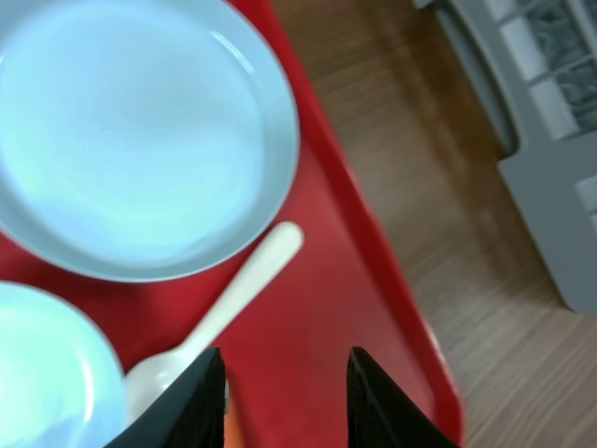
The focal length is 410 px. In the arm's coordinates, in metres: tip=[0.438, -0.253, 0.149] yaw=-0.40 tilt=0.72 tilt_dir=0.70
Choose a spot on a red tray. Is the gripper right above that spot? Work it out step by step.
Red tray: at (333, 305)
Where the gripper would land: (190, 324)
Gap right in the image ≈ 0.097 m
Gap up in the image ≈ 0.011 m
Image right, in the arm's axes = (cos(yaw), sin(yaw)) = (cos(-0.40), sin(-0.40)) = (0.921, -0.389)
Image up, in the arm's axes = (-sin(yaw), cos(yaw)) = (0.389, 0.921)
Move = gap right · image right + gap up · image up = 0.097 · (0.921, -0.389) + 0.011 · (0.389, 0.921) = (0.094, -0.028) m
New position = tip + move = (0.438, -0.253) + (0.094, -0.028) = (0.532, -0.281) m
Distance to move = √(0.094² + (-0.028)²) = 0.098 m
Lined up (within 0.02 m)? 0.098 ≥ 0.02, so no
